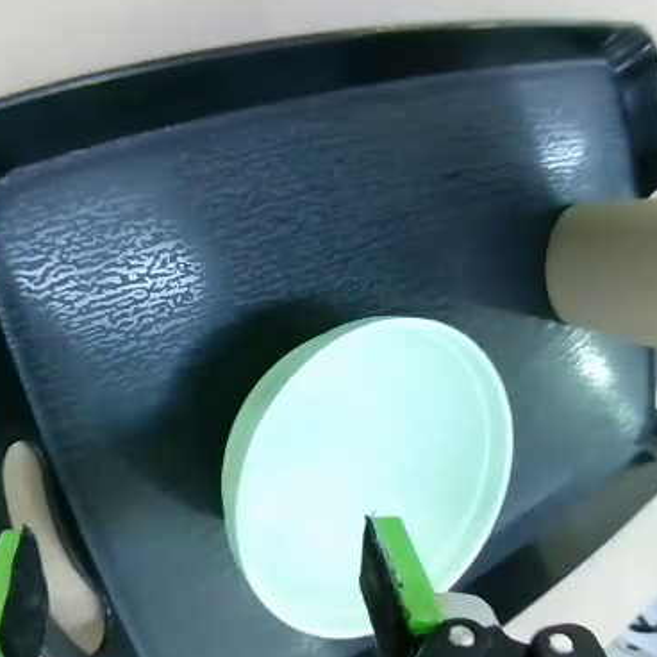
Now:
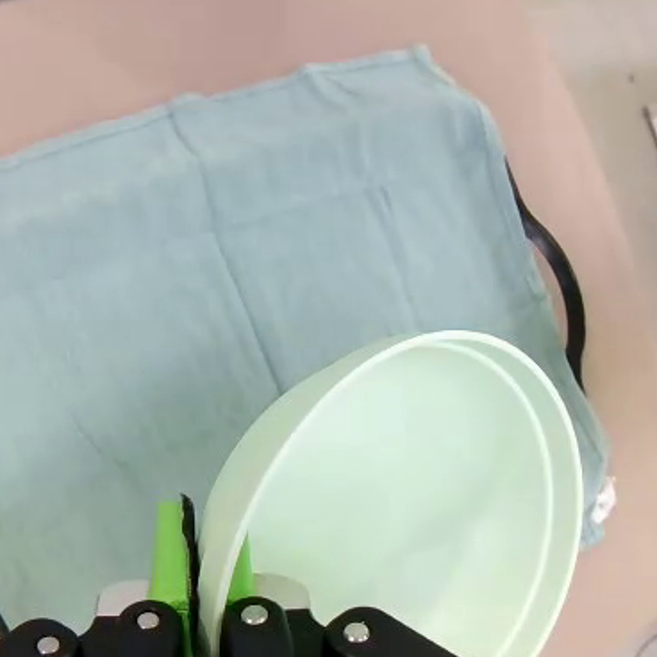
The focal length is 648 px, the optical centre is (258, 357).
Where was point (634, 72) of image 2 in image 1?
hidden
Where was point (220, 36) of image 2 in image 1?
out of view
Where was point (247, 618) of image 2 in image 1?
on the gripper
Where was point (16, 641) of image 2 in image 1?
on the gripper
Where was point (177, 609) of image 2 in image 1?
on the gripper
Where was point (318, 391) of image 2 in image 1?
moved
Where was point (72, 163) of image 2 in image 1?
out of view
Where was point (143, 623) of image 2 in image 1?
on the gripper
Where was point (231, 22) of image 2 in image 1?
out of view
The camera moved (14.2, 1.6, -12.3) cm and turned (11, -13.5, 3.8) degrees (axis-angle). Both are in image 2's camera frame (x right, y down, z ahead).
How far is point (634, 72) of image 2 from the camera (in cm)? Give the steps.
Match in image 1: hidden, so can't triangulate
Depth ≈ 159.1 cm
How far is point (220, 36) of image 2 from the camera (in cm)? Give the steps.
Match in image 1: out of view, so can't triangulate
Depth ≈ 38.2 cm
